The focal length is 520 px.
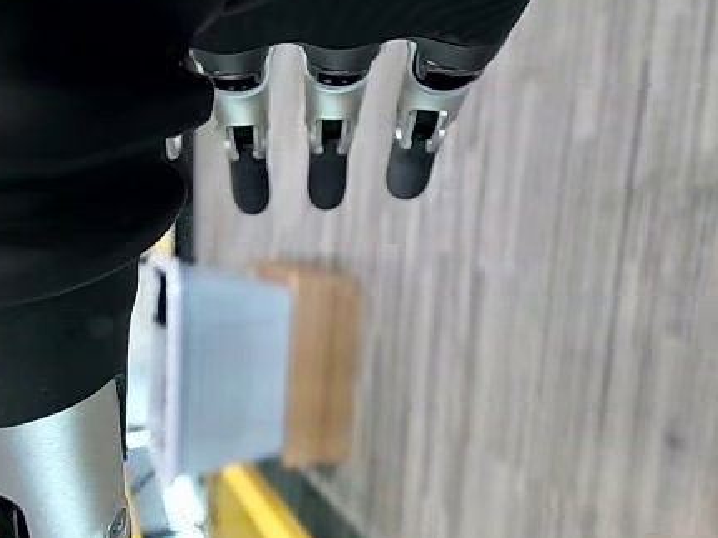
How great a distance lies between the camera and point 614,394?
0.651 meters

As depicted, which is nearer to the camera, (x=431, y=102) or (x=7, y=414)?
(x=7, y=414)

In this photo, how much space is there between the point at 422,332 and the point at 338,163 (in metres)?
0.785

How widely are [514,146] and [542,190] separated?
79 millimetres

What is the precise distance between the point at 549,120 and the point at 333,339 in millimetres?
593

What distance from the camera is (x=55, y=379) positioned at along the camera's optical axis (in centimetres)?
6.5

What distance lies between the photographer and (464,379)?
2.809ft

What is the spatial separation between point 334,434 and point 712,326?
2.493 feet

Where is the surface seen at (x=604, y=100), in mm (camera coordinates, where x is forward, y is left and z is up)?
(656, -280, 194)

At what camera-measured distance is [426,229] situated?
926 millimetres

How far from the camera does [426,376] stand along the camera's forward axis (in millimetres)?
933

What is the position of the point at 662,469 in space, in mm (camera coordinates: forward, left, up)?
(606, -329, -220)

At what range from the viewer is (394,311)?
100.8 cm

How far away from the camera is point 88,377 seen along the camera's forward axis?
69 mm

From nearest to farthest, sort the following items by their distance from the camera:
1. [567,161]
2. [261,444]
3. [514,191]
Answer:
1. [567,161]
2. [514,191]
3. [261,444]

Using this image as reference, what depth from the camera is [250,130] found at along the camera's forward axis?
15.9 cm

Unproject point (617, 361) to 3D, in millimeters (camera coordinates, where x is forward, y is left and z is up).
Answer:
(649, -299, -109)

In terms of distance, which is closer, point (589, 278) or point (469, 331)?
point (589, 278)

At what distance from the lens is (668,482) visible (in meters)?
0.601

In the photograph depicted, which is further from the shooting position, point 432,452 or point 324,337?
point 324,337

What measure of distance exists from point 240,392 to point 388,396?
0.972ft

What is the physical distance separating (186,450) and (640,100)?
91.6 centimetres

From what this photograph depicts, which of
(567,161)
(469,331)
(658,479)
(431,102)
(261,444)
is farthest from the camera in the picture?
(261,444)
